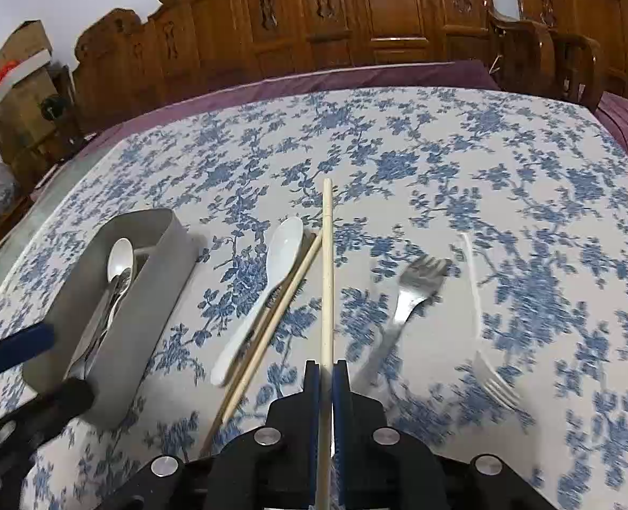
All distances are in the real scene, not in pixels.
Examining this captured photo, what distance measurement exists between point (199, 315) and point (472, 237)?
0.798 feet

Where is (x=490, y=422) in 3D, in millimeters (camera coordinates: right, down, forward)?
(106, 98, 158)

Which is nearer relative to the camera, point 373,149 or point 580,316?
point 580,316

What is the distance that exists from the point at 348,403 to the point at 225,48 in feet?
4.709

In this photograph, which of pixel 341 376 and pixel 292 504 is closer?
pixel 292 504

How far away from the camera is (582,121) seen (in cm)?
37.4

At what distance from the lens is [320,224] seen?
30.9 cm

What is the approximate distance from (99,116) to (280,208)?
1.826m

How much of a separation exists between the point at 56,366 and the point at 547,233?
0.493 m

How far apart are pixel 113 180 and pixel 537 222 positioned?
68.5cm

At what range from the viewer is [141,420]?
0.208 metres

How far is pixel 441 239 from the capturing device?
26.5cm

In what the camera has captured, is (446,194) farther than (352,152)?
No

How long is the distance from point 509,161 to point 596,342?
0.766 feet

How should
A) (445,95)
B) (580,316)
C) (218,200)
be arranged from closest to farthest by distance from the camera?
(580,316)
(218,200)
(445,95)

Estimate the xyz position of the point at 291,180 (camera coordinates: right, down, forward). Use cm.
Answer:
(-2.6, -8.7, 37.4)

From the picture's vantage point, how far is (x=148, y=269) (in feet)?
0.815

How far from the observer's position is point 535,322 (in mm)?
193

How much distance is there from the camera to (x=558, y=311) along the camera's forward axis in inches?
7.60

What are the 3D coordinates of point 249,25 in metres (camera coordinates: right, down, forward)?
(-0.260, -0.922, 1.061)

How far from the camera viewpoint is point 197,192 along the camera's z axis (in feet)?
1.349

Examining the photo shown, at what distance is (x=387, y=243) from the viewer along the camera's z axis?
27.5 centimetres

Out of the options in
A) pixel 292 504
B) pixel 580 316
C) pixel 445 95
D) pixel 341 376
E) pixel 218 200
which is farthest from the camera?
pixel 445 95
